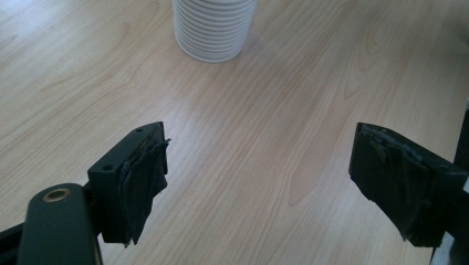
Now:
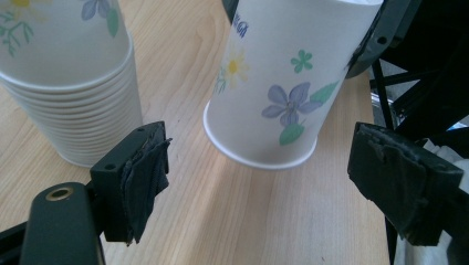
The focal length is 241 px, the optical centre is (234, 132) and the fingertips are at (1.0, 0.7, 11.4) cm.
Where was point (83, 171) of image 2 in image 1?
[194, 62]
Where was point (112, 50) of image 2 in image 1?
out of view
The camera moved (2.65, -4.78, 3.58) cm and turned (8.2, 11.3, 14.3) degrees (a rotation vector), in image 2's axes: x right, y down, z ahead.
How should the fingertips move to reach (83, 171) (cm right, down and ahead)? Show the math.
Same point in image 1: (194, 62)
Lens distortion: small
Without the rotation = (194, 62) rotated by (-8.2, -11.3, -14.3) degrees = (132, 113)
Shift in y = 113 − 171 = -58 px
Pixels from centre = 113 − 132 = -19 px
Depth = (focal length × move down − pixels from centre × move ahead) ÷ shift = (241 × (-4.78) − (-19) × 3.58) ÷ (-58) = (-1151.98 − (-68.02)) ÷ (-58) = -1083.96 ÷ (-58) = 18.7 cm
Right of the camera = (x − centre x) × depth ÷ focal length = (83 − 234) × 18.7 ÷ 241 = -11.7 cm
Down from the camera = (y − centre y) × depth ÷ focal length = (171 − 132) × 18.7 ÷ 241 = 3.0 cm
Offset = (right, down, depth) − fingertips = (-11.7, 3.0, 18.7) − (1.0, 0.7, 11.4) = (-12.7, 2.3, 7.3) cm
Would the fingertips close on that exact spot? no
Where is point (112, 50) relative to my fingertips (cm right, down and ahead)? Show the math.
Same point in image 1: out of view, so can't triangulate
Estimated depth ≈ 12.7 cm
Right of the camera = (x − centre x) × depth ÷ focal length = (112 − 234) × 12.7 ÷ 241 = -6.4 cm
Down from the camera = (y − centre y) × depth ÷ focal length = (50 − 132) × 12.7 ÷ 241 = -4.3 cm
Offset = (right, down, depth) − fingertips = (-6.4, -4.3, 12.7) − (1.0, 0.7, 11.4) = (-7.4, -5.0, 1.3) cm
Would the fingertips close on that exact spot? no
